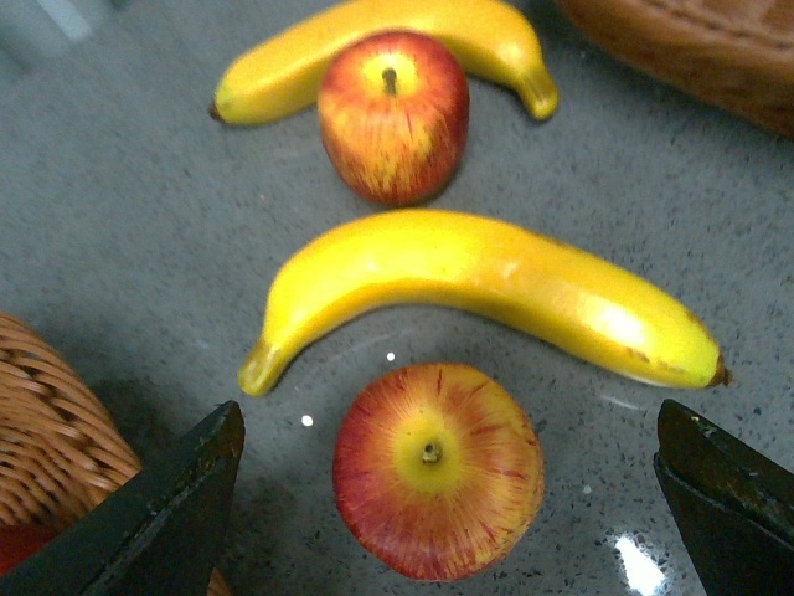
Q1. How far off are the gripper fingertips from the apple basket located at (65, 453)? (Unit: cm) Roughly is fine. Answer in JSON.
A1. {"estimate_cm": 13}

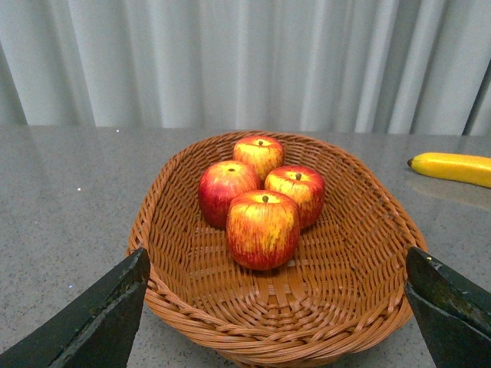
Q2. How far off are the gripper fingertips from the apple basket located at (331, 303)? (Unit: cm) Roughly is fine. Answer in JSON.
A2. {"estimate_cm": 18}

